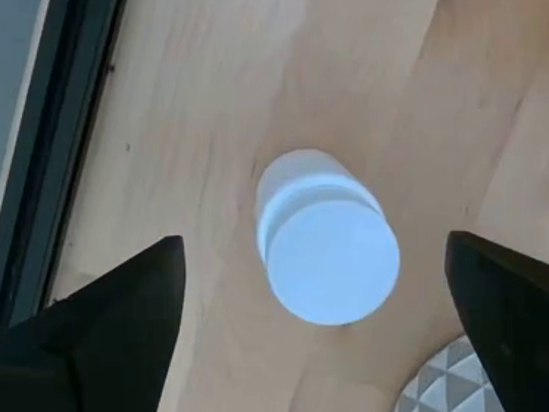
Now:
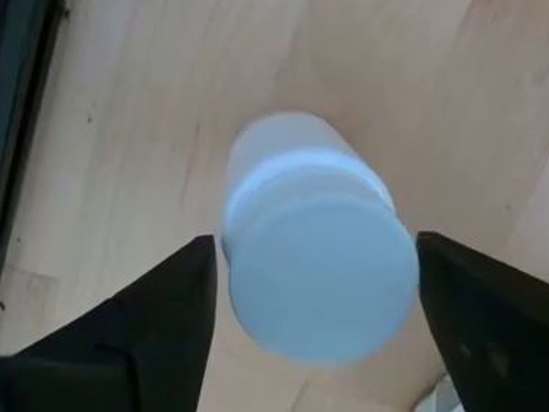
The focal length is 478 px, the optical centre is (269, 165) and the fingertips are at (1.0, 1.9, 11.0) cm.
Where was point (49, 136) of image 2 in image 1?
[96, 163]
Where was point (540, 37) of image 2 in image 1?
[479, 73]
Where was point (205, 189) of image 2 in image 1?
[218, 199]
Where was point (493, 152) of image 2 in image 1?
[451, 164]
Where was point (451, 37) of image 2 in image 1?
[408, 75]
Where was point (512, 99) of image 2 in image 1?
[462, 121]
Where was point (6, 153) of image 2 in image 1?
[65, 179]
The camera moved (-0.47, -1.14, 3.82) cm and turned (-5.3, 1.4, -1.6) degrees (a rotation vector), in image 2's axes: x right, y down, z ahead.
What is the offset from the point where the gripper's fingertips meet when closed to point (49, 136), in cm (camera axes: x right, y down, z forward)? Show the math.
In image 1: (96, 163)
Lens distortion: small
Corrected for the turn = (96, 163) rotated by (5.3, -1.4, 1.6) degrees = (82, 113)
Parallax in x = 82 - 49 = 33 px
Pixels from centre = 82 - 269 = -187 px
Depth = (focal length × move right - pixels from centre × move ahead) / parallax = (478 × (-0.47) - (-187) × 3.82) / 33 = (-224.66 - (-714.34)) / 33 = 489.68 / 33 = 14.8 cm
Right of the camera = (x - centre x) × depth / focal length = (49 - 269) × 14.8 / 478 = -6.8 cm
Down from the camera = (y - centre y) × depth / focal length = (136 - 165) × 14.8 / 478 = -0.9 cm
From the fingertips = (right, down, depth) - fingertips = (-6.8, -0.9, 14.8) - (1.0, 1.9, 11.0) = (-7.8, -2.8, 3.8) cm
Between the fingers? no
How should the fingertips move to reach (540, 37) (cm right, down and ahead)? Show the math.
In image 1: (479, 73)
Lens distortion: small
Corrected for the turn = (479, 73) rotated by (5.3, -1.4, 1.6) degrees = (473, 33)
Parallax in x = 473 - 540 = -67 px
Pixels from centre = 473 - 269 = 204 px
Depth = (focal length × move right - pixels from centre × move ahead) / parallax = (478 × (-0.47) - 204 × 3.82) / (-67) = (-224.66 - 779.28) / (-67) = -1003.94 / (-67) = 15.0 cm
Right of the camera ≈ 8.7 cm
Down from the camera ≈ -4.0 cm
From the fingertips = (right, down, depth) - fingertips = (8.7, -4.0, 15.0) - (1.0, 1.9, 11.0) = (7.7, -5.9, 4.0) cm
Between the fingers? no
